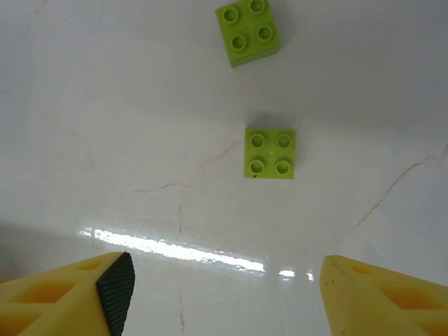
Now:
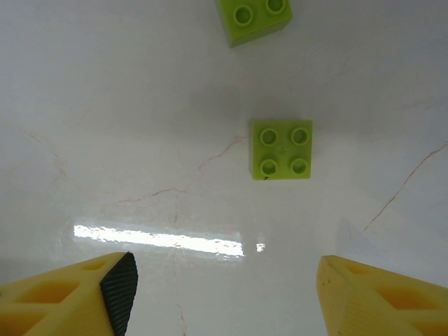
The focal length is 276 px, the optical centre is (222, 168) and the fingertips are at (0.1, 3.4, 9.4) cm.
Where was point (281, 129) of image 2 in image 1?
[268, 135]
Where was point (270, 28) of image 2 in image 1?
[262, 52]
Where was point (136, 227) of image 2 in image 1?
[147, 214]
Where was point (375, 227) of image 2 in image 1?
[360, 232]
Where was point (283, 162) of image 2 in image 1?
[269, 163]
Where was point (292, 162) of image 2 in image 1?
[276, 163]
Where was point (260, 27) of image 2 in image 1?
[253, 51]
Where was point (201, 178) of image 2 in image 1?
[203, 175]
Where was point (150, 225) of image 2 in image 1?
[158, 213]
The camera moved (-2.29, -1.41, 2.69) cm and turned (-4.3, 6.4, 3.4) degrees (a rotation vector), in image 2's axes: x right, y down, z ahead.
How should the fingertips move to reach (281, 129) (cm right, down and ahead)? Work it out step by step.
Same point in image 1: (268, 135)
Lens distortion: small
Corrected for the turn = (268, 135) rotated by (4.3, -6.4, -3.4) degrees = (234, 113)
Parallax in x = 234 - 281 = -47 px
Pixels from centre = 234 - 222 = 12 px
Depth = (focal length × move right - pixels from centre × move ahead) / parallax = (276 × (-2.29) - 12 × 2.69) / (-47) = (-632.04 - 32.28) / (-47) = -664.32 / (-47) = 14.1 cm
Right of the camera = (x - centre x) × depth / focal length = (281 - 222) × 14.1 / 276 = 3.0 cm
Down from the camera = (y - centre y) × depth / focal length = (129 - 168) × 14.1 / 276 = -2.0 cm
From the fingertips = (right, down, depth) - fingertips = (3.0, -2.0, 14.1) - (0.1, 3.4, 9.4) = (2.9, -5.4, 4.7) cm
Between the fingers? no
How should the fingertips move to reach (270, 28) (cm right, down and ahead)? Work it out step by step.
Same point in image 1: (262, 52)
Lens distortion: small
Corrected for the turn = (262, 52) rotated by (4.3, -6.4, -3.4) degrees = (224, 27)
Parallax in x = 224 - 270 = -46 px
Pixels from centre = 224 - 222 = 2 px
Depth = (focal length × move right - pixels from centre × move ahead) / parallax = (276 × (-2.29) - 2 × 2.69) / (-46) = (-632.04 - 5.38) / (-46) = -637.42 / (-46) = 13.9 cm
Right of the camera = (x - centre x) × depth / focal length = (270 - 222) × 13.9 / 276 = 2.4 cm
Down from the camera = (y - centre y) × depth / focal length = (28 - 168) × 13.9 / 276 = -7.1 cm
From the fingertips = (right, down, depth) - fingertips = (2.4, -7.1, 13.9) - (0.1, 3.4, 9.4) = (2.3, -10.5, 4.5) cm
Between the fingers? no
